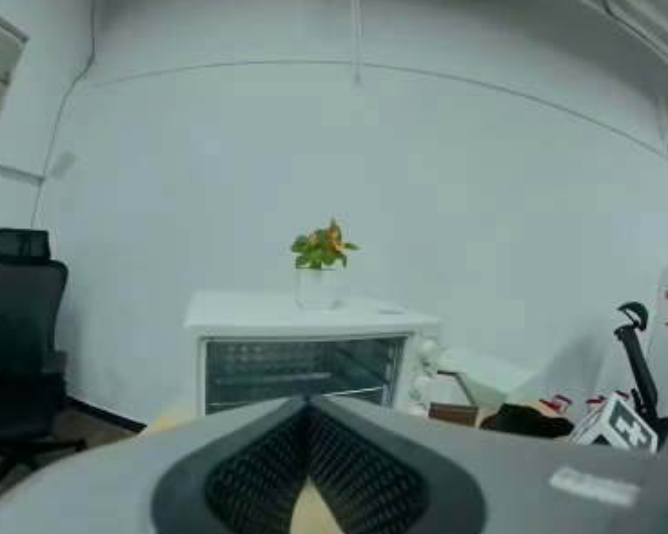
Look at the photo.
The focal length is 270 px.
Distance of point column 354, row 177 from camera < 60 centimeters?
No

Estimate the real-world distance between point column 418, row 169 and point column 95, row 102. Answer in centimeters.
193

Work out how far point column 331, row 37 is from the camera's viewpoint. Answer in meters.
1.21

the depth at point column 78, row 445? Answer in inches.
35

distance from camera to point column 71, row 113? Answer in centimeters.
109

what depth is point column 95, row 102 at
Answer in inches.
46

